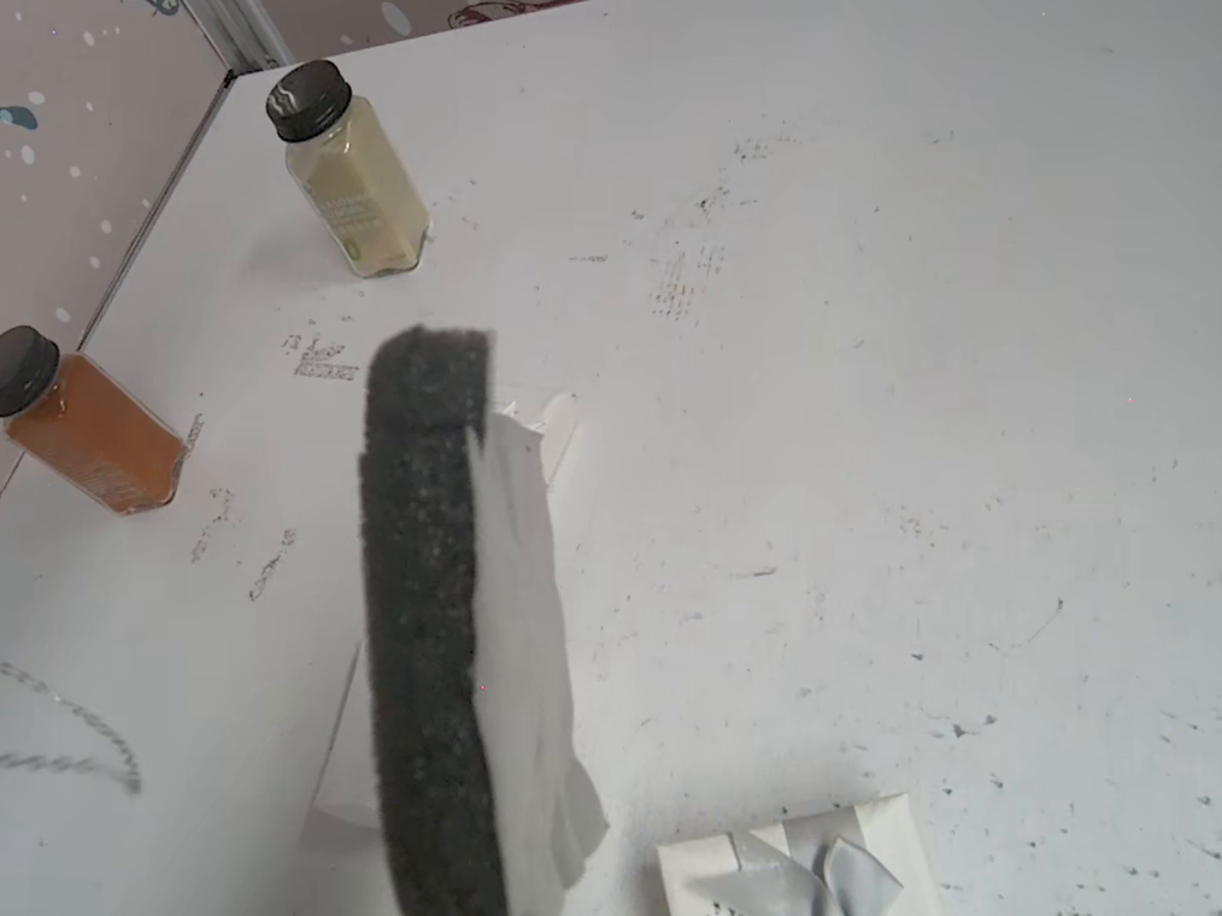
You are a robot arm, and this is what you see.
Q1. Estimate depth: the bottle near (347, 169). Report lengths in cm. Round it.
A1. 42 centimeters

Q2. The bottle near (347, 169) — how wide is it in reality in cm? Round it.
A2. 5 centimeters

